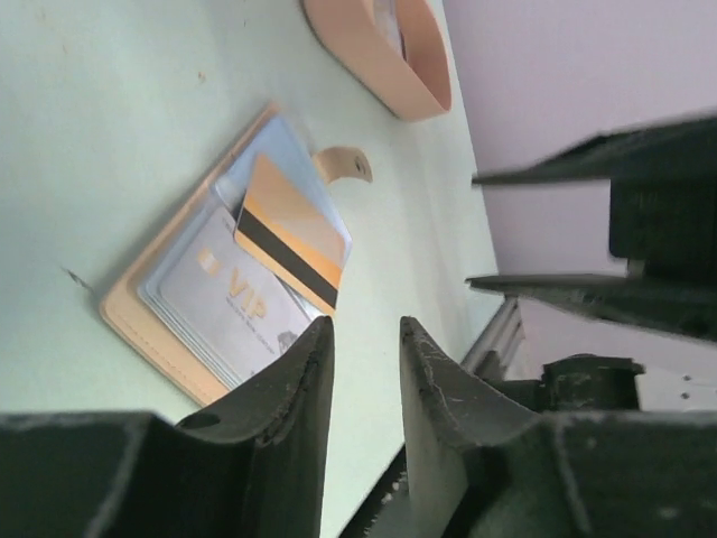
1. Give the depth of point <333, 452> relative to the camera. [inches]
10.8
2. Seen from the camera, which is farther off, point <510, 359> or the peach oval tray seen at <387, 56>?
point <510, 359>
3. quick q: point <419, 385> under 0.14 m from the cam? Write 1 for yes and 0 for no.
1
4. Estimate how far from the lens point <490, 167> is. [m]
0.745
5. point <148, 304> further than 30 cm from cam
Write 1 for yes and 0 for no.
0
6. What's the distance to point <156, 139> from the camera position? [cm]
19.8
